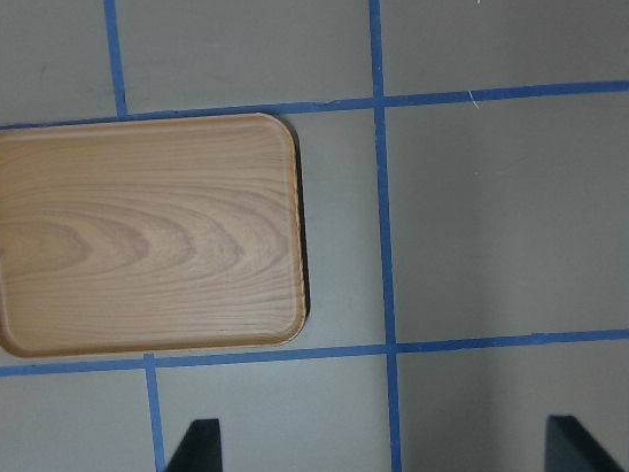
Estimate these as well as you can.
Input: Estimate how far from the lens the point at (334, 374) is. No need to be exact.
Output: 21 inches
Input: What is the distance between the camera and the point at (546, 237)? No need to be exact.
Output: 20 inches
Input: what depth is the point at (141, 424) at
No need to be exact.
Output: 22 inches
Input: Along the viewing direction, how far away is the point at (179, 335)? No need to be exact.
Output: 21 inches
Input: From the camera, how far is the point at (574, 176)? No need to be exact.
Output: 19 inches
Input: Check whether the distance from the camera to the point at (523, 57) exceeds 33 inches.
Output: No
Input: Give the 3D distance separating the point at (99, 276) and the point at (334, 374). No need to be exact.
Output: 10 inches
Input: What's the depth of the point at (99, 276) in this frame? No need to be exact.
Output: 21 inches
